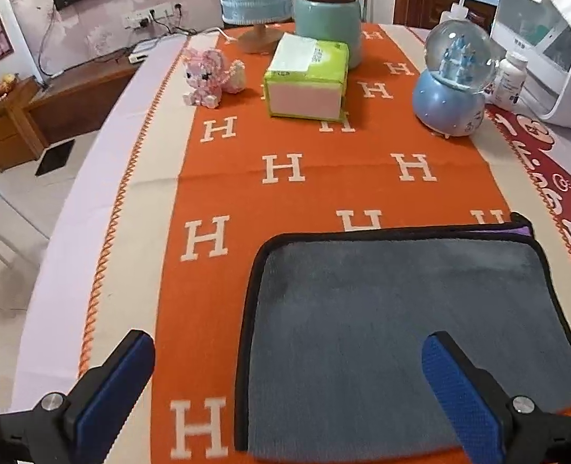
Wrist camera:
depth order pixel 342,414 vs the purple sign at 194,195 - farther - purple sign not found
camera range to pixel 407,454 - 17cm
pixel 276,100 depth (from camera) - 39cm
